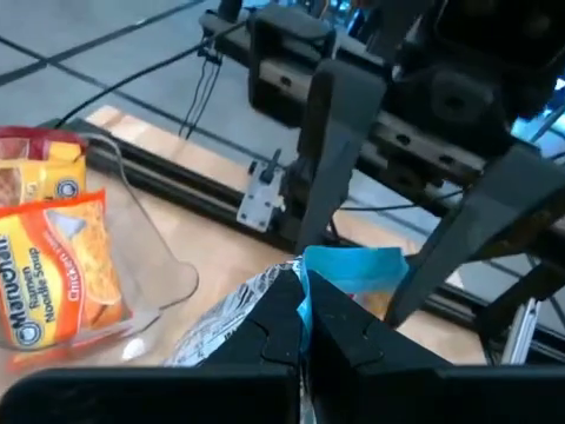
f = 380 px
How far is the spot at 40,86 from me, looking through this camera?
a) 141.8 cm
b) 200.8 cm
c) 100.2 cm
b
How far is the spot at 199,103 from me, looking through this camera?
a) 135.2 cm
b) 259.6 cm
b
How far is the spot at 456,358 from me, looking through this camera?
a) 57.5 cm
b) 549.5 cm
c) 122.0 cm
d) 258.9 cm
a
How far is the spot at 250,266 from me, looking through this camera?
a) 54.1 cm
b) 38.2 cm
a
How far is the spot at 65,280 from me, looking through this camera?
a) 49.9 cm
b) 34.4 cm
b
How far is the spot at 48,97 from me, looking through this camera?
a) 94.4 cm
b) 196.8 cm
b
